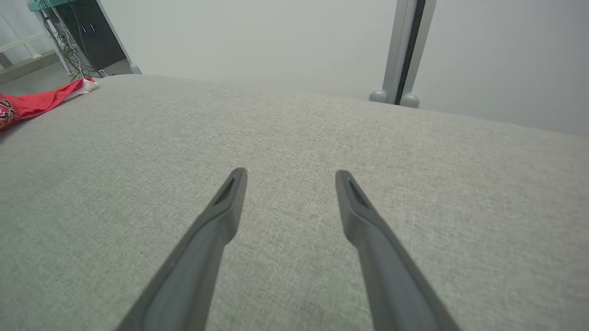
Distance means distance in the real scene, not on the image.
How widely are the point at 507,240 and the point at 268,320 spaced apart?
0.147 m

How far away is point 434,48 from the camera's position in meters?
0.435

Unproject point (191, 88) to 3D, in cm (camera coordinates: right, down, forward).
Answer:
(-16.8, -12.4, 37.2)

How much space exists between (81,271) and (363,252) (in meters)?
0.181

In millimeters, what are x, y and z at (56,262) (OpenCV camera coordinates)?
(-164, 70, 147)

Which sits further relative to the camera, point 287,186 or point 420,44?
point 420,44

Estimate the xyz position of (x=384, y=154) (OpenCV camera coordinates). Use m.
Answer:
(0.079, -0.007, 0.196)

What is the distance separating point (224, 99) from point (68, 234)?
223 millimetres

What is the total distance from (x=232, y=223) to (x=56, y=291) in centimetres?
14.9

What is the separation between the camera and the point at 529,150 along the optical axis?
191mm

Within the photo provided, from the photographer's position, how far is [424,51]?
447mm

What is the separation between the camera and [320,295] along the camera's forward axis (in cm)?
11.8

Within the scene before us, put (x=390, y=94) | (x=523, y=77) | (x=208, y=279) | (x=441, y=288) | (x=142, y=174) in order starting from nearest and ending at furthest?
(x=208, y=279) → (x=441, y=288) → (x=142, y=174) → (x=523, y=77) → (x=390, y=94)

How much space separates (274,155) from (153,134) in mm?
149

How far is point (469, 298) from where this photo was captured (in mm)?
110

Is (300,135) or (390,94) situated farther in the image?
(390,94)

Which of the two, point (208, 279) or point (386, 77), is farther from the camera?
point (386, 77)

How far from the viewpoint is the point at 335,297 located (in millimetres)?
116

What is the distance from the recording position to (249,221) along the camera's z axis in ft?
0.507

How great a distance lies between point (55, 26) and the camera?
4.817 ft

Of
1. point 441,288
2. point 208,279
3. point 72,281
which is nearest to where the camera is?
point 208,279

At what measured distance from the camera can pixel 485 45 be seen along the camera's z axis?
1.292ft

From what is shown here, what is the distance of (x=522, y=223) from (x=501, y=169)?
0.054 m
